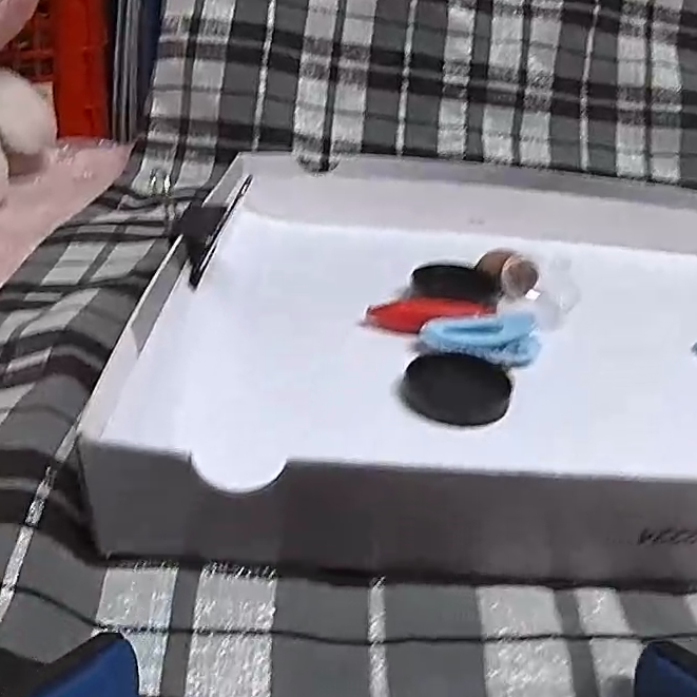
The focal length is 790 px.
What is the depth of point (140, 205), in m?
0.370
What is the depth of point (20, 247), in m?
0.332
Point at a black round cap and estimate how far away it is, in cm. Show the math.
Pixel: (446, 387)
Endpoints: (404, 376), (508, 402)
Size in pixels = √((508 − 404)² + (402 − 376)²) = 107 px
Physical size ≈ 3.3 cm
Distance = focal length × physical size ÷ size in pixels = 790 × 3.3 ÷ 107 = 24.4 cm
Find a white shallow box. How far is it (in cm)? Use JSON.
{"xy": [247, 430], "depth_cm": 22.1}
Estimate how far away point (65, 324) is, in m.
0.244
